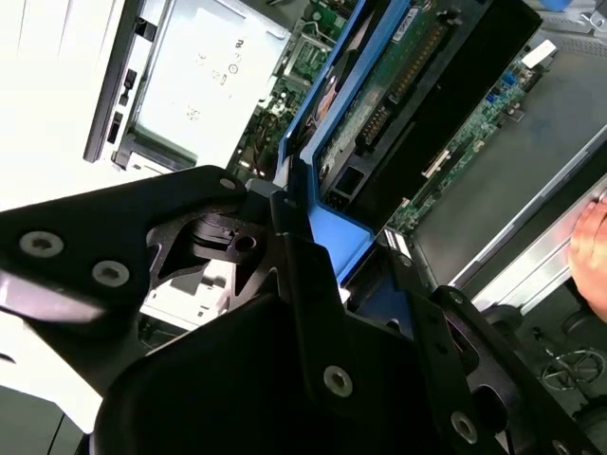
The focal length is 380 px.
- the spot at (304, 327) z distance from camera (centimetres): 7.3
- range to the spot at (371, 323) (centimetres): 9.2
- spatial distance the spot at (304, 327) to the spot at (114, 111) (centimetres): 26.3
- camera proximity the spot at (114, 111) vs the spot at (296, 125): spot at (296, 125)
- measured distance the spot at (580, 405) to the spot at (296, 125) (centimetres): 203.6
- Euclidean distance the spot at (471, 380) to the spot at (371, 323) (centimetres): 3.8
